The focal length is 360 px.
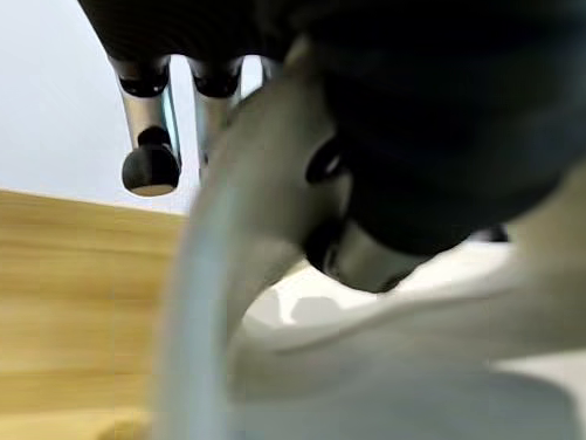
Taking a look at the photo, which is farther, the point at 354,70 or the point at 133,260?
the point at 133,260

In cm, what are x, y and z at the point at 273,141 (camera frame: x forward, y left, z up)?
(6.2, 0.3, 1.3)

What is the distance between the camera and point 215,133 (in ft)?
0.386

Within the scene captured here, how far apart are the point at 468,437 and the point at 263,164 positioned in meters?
0.138

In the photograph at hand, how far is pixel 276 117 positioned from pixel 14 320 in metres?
0.073

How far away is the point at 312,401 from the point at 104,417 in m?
0.062

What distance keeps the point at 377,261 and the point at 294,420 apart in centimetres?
5.9

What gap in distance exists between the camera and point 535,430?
5.86 inches

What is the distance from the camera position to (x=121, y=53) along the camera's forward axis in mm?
79

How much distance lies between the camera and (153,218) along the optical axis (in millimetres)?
97

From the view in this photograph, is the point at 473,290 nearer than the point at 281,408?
No

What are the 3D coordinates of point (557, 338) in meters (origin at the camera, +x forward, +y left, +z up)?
(0.164, -0.114, -0.052)

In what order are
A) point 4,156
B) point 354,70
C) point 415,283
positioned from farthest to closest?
point 415,283, point 4,156, point 354,70

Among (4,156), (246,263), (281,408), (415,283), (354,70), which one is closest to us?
(354,70)

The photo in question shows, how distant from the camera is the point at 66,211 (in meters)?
0.088

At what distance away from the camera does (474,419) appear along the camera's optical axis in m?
0.148

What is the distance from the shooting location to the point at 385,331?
0.518 feet

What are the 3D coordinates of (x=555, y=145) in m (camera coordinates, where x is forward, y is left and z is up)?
(0.054, -0.037, 0.010)

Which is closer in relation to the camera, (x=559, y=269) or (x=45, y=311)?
(x=45, y=311)

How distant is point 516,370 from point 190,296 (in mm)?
166

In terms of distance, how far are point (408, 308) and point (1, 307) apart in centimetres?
15.2

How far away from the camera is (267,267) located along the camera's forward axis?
88mm

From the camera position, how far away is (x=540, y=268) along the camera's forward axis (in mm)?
165
